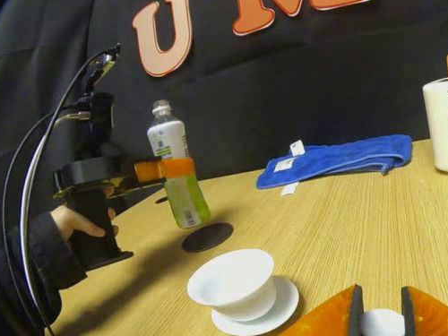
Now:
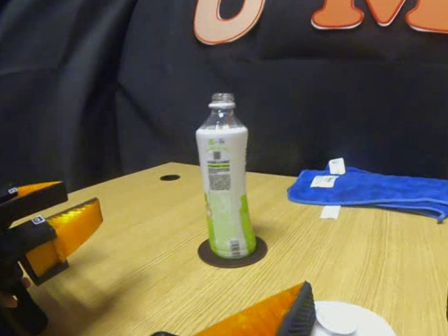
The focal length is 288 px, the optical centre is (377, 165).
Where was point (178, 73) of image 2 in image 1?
[142, 107]
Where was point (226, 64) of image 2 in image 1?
[180, 88]
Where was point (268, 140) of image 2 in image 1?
[233, 141]
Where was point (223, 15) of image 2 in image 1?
[162, 48]
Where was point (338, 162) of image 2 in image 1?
[297, 145]
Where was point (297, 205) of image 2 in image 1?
[263, 190]
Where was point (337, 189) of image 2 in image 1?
[295, 168]
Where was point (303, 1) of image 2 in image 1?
[221, 16]
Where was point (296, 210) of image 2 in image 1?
[261, 194]
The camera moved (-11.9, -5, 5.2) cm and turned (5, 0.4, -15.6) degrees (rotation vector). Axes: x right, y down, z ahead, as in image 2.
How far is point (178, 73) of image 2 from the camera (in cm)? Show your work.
Match in image 1: (142, 107)
Lens distortion: too large to triangulate
Estimated depth ≈ 73.5 cm
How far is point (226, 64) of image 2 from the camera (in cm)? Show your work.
Match in image 1: (180, 88)
Lens distortion: too large to triangulate
Estimated depth ≈ 71.2 cm
